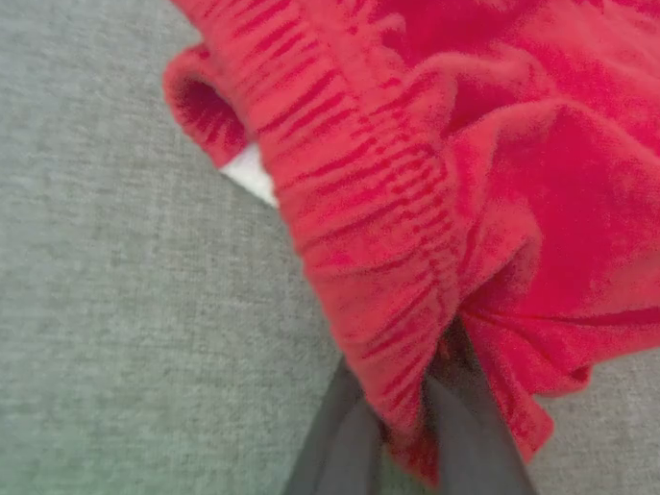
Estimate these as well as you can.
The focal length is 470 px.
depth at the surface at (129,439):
85 mm
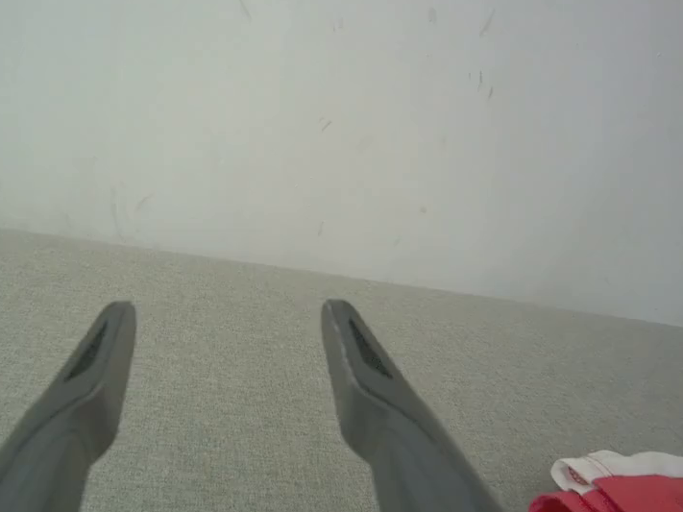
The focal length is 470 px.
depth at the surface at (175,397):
255 mm
